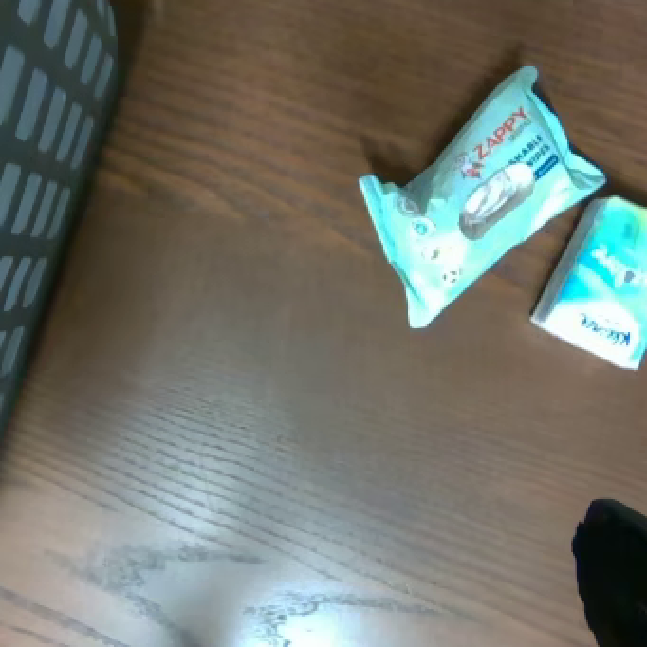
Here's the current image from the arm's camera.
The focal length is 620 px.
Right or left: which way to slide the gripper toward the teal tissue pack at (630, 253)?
right
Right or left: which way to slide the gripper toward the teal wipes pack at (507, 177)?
right
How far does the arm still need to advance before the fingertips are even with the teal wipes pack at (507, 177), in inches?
9in
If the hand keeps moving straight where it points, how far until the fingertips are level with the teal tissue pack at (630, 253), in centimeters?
21cm
